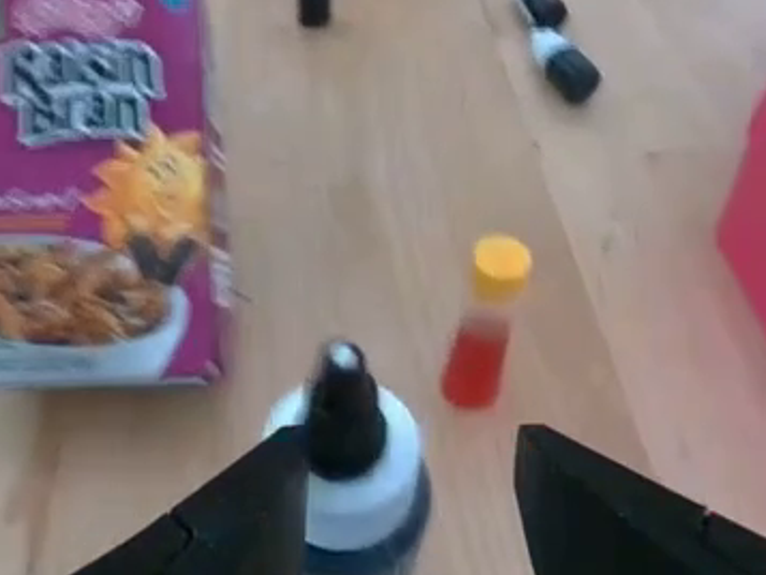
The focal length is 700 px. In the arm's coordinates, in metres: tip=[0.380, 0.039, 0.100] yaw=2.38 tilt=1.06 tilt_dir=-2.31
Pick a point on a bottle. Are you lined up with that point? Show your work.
Bottle: pixel (344, 490)
Spot straight below the gripper: (407, 478)
Gap right in the image ≈ -0.010 m
Gap up in the image ≈ -0.003 m
Image right, in the arm's axes = (cos(yaw), sin(yaw)) = (cos(2.38), sin(2.38)) = (-0.724, 0.690)
Image up, in the arm's axes = (-sin(yaw), cos(yaw)) = (-0.690, -0.724)
Move = gap right × image right + gap up × image up = -0.010 × (-0.724, 0.690) + (-0.003) × (-0.690, -0.724) = (0.009, -0.005) m
Goal = tip + move = (0.380, 0.039) + (0.009, -0.005) = (0.389, 0.034) m
Distance to move = √(0.009² + (-0.005)²) = 0.010 m
Lined up (within 0.02 m)? 0.010 < 0.02, so yes
